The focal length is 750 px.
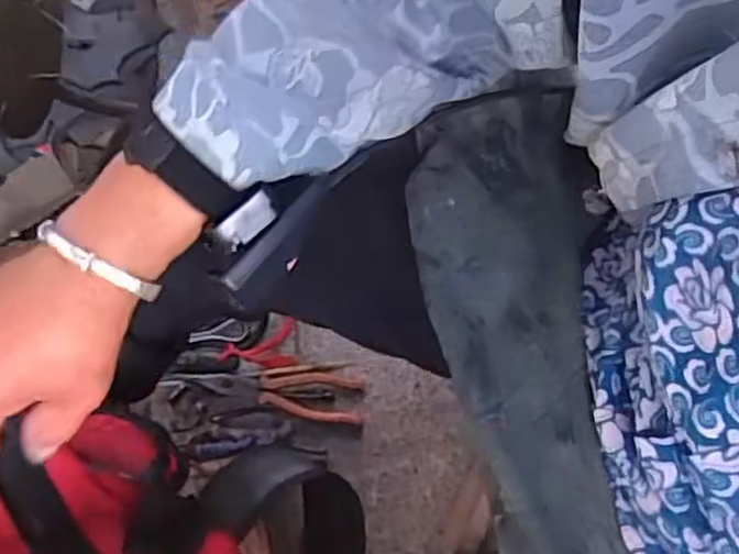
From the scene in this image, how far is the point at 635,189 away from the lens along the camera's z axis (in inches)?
12.02

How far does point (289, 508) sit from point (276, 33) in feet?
1.709

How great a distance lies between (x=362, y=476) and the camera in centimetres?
76.4

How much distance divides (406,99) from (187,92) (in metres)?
0.097

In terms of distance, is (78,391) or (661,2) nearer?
(661,2)

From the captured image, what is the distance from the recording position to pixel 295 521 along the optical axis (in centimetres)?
71.8

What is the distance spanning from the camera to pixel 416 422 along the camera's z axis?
31.12 inches

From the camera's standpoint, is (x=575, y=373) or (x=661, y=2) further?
(x=575, y=373)

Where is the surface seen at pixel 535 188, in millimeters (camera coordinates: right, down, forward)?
(88, -47, 397)

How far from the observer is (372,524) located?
2.446 feet

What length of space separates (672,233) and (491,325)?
13.6cm

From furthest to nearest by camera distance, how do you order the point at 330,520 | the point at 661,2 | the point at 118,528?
the point at 330,520, the point at 118,528, the point at 661,2

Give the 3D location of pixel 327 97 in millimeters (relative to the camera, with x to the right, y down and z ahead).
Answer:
(-19, -79, 327)

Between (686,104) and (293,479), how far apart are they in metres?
0.499

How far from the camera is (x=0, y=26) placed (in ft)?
1.342

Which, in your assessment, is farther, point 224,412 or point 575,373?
point 224,412

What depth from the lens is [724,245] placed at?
253 millimetres

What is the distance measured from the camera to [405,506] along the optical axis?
757 mm

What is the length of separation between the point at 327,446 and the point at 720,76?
0.603 meters

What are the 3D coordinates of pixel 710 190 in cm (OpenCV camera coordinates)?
(11.9, -3.0, 26.0)

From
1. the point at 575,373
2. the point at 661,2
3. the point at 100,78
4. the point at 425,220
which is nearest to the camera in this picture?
the point at 661,2

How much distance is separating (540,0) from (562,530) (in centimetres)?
23.9

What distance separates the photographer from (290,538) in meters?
0.708
